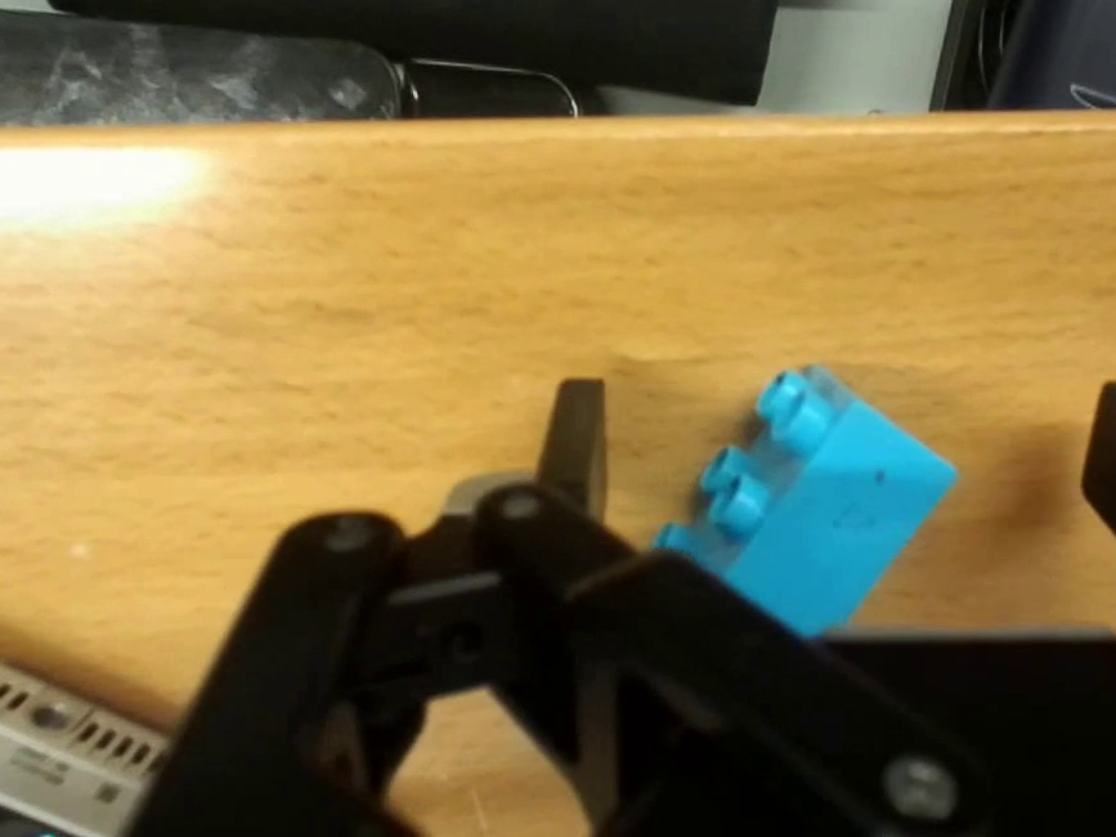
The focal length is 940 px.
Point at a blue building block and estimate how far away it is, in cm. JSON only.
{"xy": [818, 500], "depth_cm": 15.8}
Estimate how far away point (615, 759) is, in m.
0.100
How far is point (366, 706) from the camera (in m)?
0.096
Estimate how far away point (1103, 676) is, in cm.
9.0
